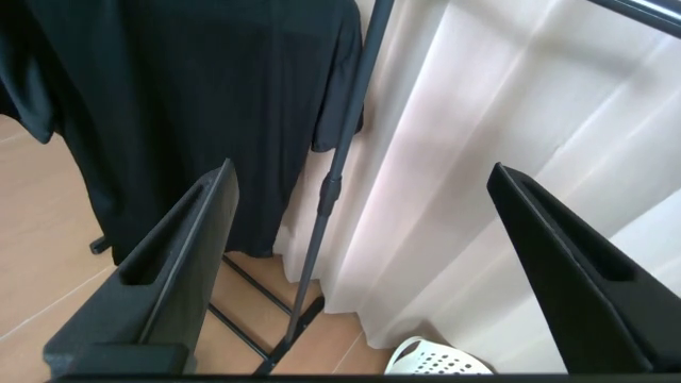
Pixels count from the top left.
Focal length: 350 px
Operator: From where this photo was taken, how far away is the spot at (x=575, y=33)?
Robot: Estimated at 0.440 metres.
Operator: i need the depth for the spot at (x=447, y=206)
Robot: That's 0.719 metres.
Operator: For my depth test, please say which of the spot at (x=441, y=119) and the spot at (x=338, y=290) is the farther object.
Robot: It's the spot at (x=338, y=290).
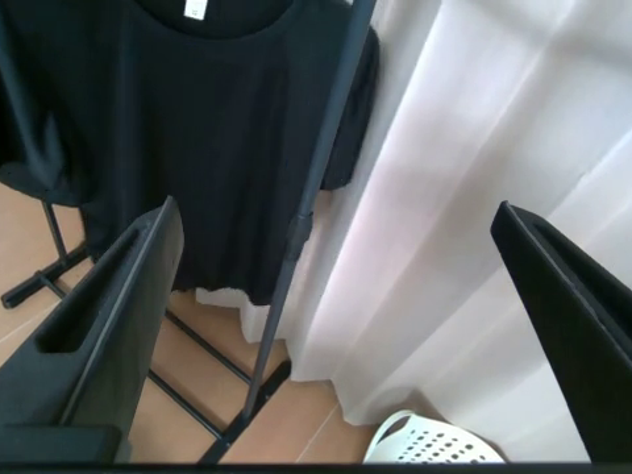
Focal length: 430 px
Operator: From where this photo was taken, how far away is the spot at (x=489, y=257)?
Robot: Estimated at 0.631 metres.
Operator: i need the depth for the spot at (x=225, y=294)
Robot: That's 1.260 metres.
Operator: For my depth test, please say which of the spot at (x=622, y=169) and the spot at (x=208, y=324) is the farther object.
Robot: It's the spot at (x=208, y=324).
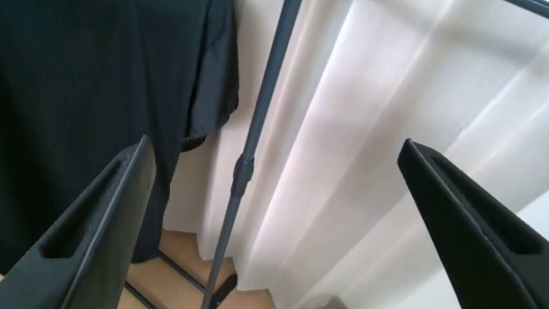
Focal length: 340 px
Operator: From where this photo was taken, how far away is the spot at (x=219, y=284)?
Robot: Estimated at 1.173 metres.
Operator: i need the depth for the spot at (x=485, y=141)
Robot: That's 0.515 metres.
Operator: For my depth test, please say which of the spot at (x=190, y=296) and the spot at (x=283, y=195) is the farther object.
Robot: It's the spot at (x=190, y=296).
